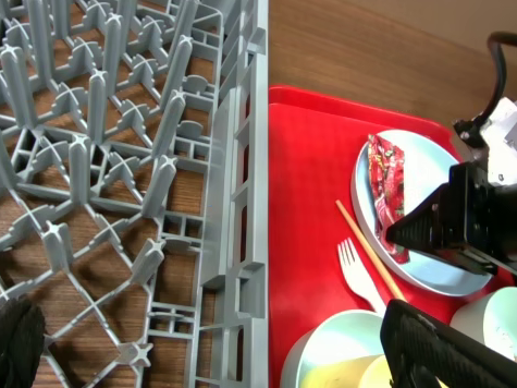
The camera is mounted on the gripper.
> how far ahead along the gripper direction is the plate at pixel (440, 276)
208 mm
> How far do I shift left or right to line up with the rack at pixel (238, 159)?
Right: 19 mm
> Still short of the rack at pixel (238, 159) after the jaws advance 300 mm straight ahead?
No
> how much to nudge the hand left or right for the plate at pixel (440, 276)
Right: 228 mm
